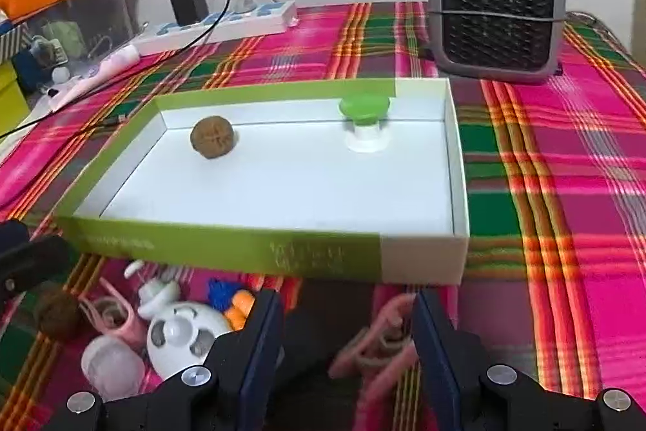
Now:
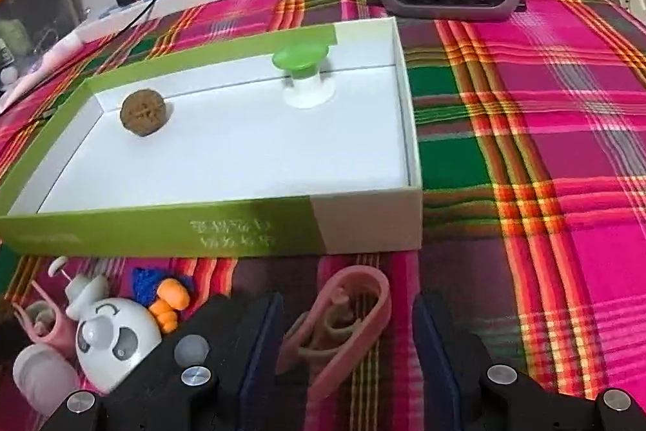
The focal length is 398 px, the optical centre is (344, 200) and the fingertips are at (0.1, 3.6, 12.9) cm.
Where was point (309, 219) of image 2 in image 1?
[375, 253]
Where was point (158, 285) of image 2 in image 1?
[233, 295]
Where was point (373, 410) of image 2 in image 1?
[413, 412]
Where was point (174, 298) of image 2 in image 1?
[246, 307]
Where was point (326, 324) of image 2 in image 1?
[381, 340]
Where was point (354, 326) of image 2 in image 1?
[404, 342]
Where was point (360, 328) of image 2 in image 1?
[411, 343]
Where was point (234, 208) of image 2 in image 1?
[307, 236]
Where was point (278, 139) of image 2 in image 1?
[339, 178]
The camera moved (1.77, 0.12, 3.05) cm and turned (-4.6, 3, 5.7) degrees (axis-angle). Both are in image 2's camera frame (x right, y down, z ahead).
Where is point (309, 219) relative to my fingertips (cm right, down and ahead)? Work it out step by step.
Same point in image 1: (375, 253)
Lens distortion: small
Corrected for the turn = (375, 253) rotated by (4.6, -3, -5.7) degrees = (357, 218)
Shift in x = 357 - 309 = 48 px
Pixels from centre = 357 - 344 = 13 px
Depth = (focal length * move right - pixels from centre * move ahead) / shift = (398 * 1.77 - 13 * 3.05) / 48 = (704.46 - 39.65) / 48 = 664.81 / 48 = 13.9 cm
Right of the camera = (x - centre x) * depth / focal length = (309 - 344) * 13.9 / 398 = -1.2 cm
Down from the camera = (y - centre y) * depth / focal length = (219 - 200) * 13.9 / 398 = 0.7 cm
Offset = (right, down, depth) - fingertips = (-1.2, 0.7, 13.9) - (0.1, 3.6, 12.9) = (-1.3, -2.9, 1.0) cm
Between the fingers? no
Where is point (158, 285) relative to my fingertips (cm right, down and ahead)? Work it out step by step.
Same point in image 1: (233, 295)
Lens distortion: too large to triangulate
Depth: about 14.2 cm
Right of the camera: about -7.3 cm
Down from the camera: about 3.4 cm
Offset = (right, down, depth) - fingertips = (-7.3, 3.4, 14.2) - (0.1, 3.6, 12.9) = (-7.4, -0.2, 1.3) cm
Between the fingers? no
